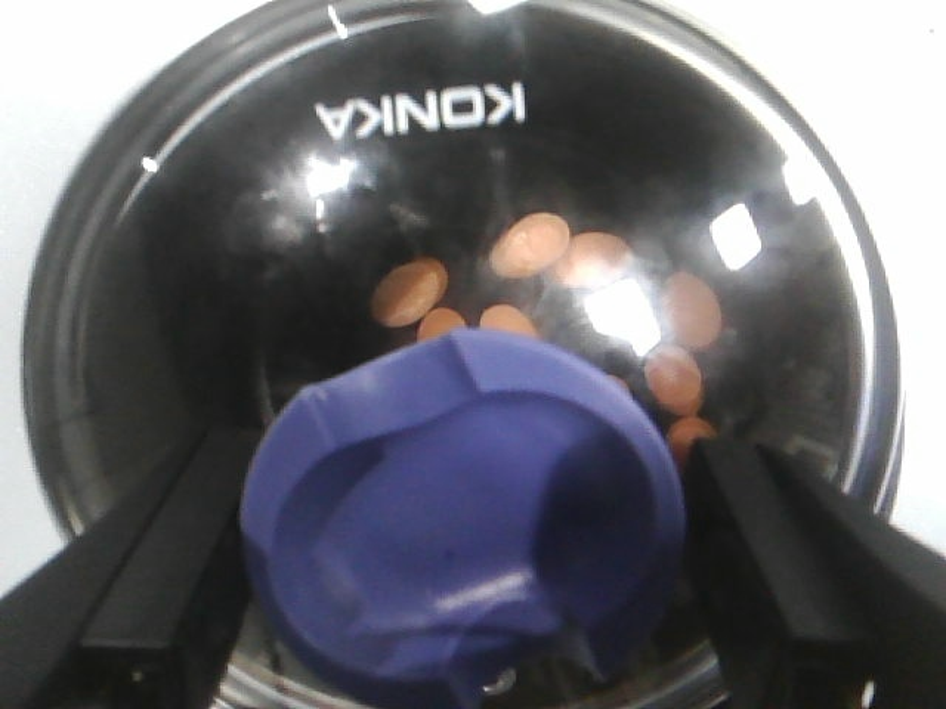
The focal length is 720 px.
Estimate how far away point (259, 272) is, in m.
0.146
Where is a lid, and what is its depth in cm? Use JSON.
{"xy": [352, 180], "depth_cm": 14.9}
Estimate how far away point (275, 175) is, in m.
0.141
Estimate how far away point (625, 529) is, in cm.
7.4
